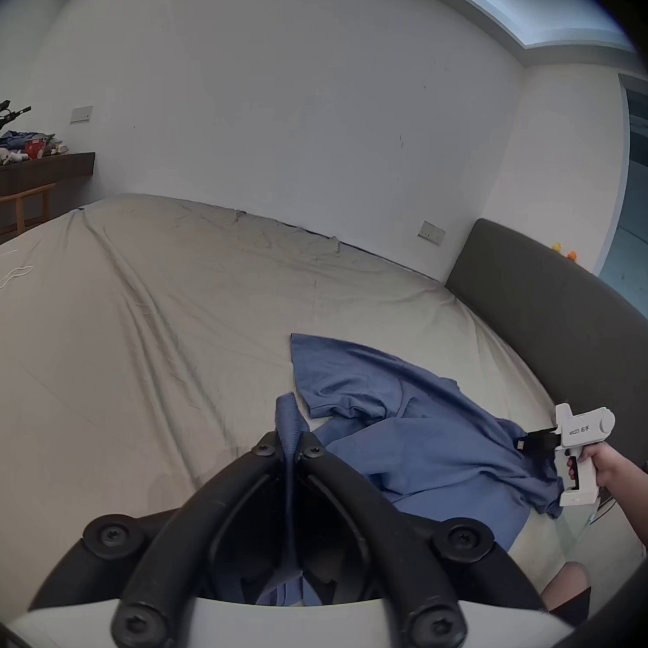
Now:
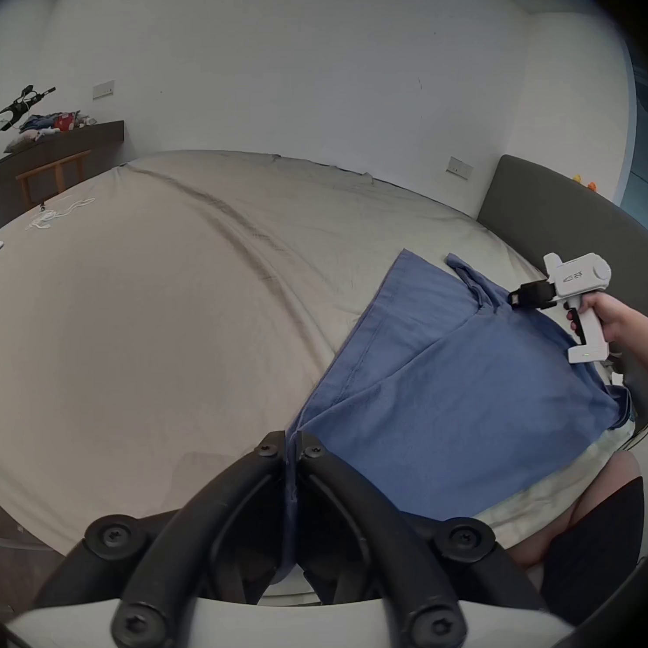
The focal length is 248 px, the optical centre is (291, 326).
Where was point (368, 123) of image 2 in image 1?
[342, 183]
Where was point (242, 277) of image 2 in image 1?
[147, 455]
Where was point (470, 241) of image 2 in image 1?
[436, 329]
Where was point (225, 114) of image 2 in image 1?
[194, 160]
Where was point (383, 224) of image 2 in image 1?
[337, 327]
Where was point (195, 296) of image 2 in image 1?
[98, 480]
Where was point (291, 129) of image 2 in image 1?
[260, 184]
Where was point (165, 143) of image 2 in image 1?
[131, 184]
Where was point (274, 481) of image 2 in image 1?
on the gripper
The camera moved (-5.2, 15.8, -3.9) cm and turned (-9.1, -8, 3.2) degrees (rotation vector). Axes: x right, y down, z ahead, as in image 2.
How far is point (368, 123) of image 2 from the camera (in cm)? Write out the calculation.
Match in image 1: (342, 183)
Lens distortion: too large to triangulate
Depth by eye: about 96.0 cm
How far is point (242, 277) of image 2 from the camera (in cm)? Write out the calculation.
Match in image 1: (147, 455)
Lens distortion: too large to triangulate
Depth by eye: about 27.7 cm
